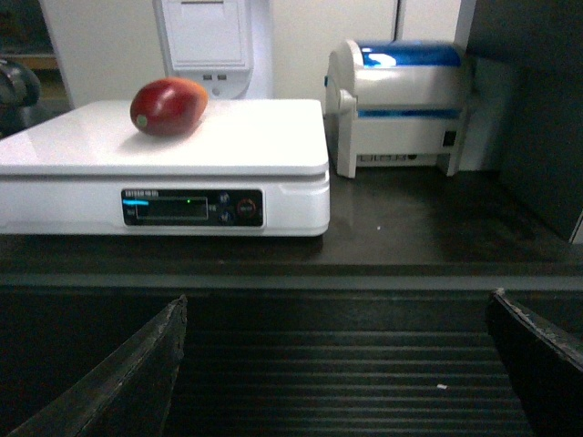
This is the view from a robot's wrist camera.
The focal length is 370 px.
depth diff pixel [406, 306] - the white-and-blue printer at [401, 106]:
-9.9 centimeters
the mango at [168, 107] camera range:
36.1 centimeters
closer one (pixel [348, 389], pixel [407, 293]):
Pixel [407, 293]
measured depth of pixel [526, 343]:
8.2 centimeters
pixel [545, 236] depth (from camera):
38.3 centimeters
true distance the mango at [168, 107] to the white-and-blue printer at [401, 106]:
28.2 centimeters
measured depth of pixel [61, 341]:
38.2 centimeters
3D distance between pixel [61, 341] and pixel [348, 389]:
31.3 centimeters
